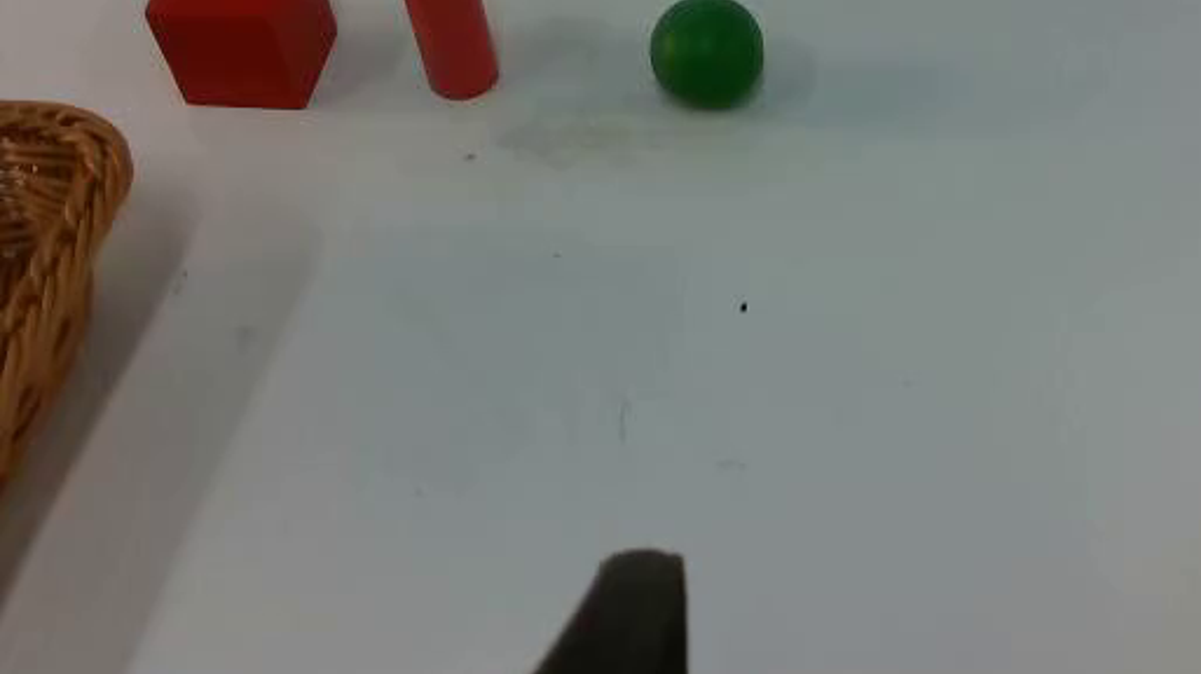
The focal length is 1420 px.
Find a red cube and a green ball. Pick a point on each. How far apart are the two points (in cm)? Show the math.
Red cube: pixel (237, 15), depth ≈ 53.8 cm
Green ball: pixel (705, 43), depth ≈ 54.0 cm
Offset across the image ≈ 17.5 cm
Depth offset = 54.0 - 53.8 = 0.2 cm
Straight-line distance = sqrt(offset across the image^2 + depth offset^2) = sqrt(17.5^2 + 0.2^2) = 17.5 cm
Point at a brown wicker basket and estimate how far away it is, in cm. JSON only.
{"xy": [64, 162], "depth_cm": 47.4}
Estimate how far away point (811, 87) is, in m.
0.57
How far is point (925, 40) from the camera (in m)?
0.59
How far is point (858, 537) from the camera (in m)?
0.44
